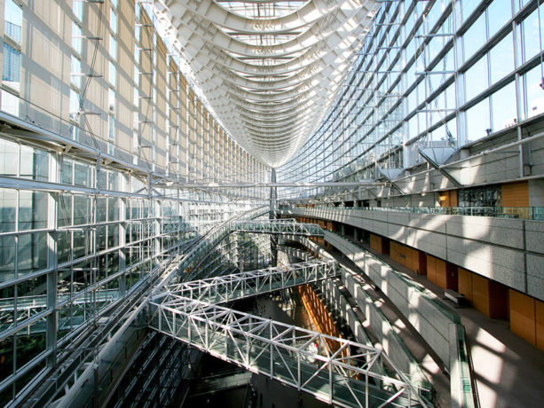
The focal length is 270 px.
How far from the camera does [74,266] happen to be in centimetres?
750

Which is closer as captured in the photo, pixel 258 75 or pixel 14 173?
pixel 14 173

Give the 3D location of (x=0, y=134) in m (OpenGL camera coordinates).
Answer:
(-5.14, 1.31, -5.02)

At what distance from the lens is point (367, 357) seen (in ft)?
24.8

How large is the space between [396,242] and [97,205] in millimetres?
15554

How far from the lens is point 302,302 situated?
2843 centimetres

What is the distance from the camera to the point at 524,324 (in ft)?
22.4

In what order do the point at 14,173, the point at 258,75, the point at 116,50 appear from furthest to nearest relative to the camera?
the point at 258,75 → the point at 116,50 → the point at 14,173

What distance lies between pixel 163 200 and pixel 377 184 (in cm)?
1226

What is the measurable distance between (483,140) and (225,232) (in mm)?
21541

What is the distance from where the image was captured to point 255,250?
36.7 m

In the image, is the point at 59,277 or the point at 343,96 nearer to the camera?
the point at 59,277

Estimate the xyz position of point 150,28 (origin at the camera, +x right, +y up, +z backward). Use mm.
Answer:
(-5904, 8480, -12993)

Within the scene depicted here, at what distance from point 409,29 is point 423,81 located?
433cm

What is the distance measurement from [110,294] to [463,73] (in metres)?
15.8

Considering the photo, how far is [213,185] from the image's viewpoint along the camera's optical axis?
16.3 meters

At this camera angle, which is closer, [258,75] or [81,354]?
[81,354]

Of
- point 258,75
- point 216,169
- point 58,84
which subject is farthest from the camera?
point 216,169

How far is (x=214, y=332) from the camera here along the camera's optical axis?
968cm

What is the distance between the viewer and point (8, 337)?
18.0ft

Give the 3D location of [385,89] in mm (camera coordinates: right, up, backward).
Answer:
(8383, 8509, -20173)

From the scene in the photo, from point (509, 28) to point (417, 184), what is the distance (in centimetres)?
698

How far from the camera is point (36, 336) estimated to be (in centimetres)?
633
